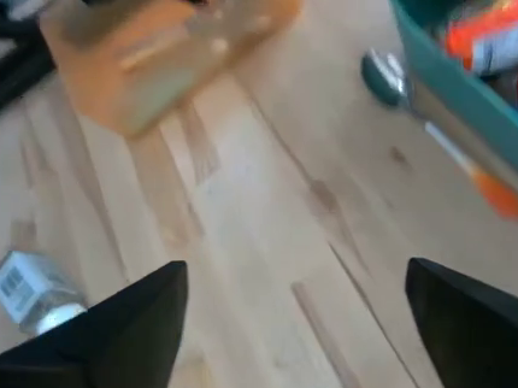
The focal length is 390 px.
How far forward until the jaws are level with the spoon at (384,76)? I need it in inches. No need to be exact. 9
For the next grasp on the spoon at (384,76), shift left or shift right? right
